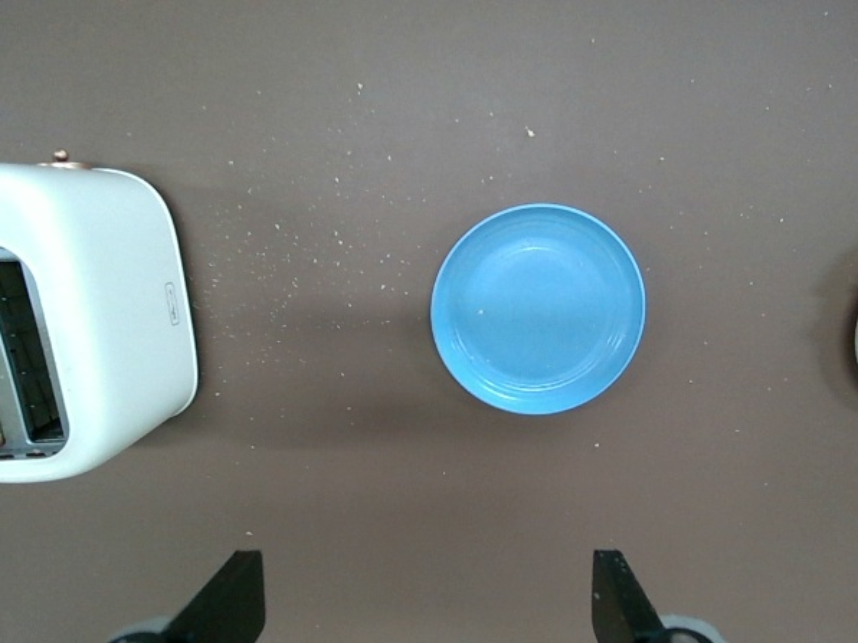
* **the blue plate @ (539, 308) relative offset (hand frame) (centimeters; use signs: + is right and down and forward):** 8, -7, 37
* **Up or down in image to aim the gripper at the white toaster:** up
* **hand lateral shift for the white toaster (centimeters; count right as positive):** -25
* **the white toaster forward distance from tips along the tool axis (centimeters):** 23
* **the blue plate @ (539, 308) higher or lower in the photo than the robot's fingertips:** higher
